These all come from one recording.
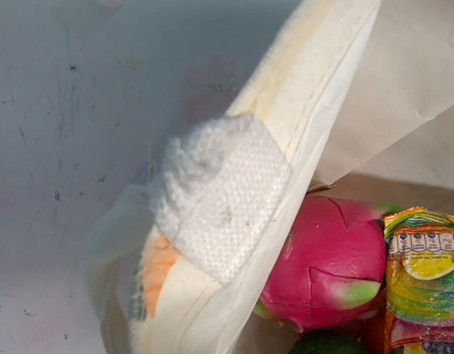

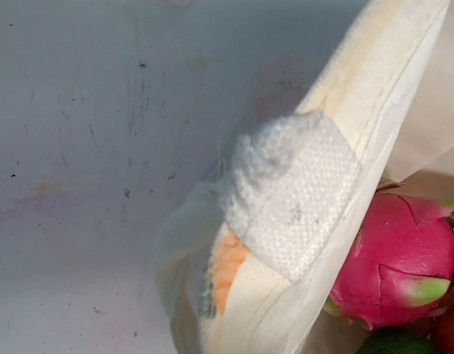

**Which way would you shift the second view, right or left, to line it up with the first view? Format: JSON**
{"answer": "left"}

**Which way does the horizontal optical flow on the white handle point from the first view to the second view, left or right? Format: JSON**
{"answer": "right"}

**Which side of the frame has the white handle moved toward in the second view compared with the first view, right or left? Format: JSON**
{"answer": "right"}

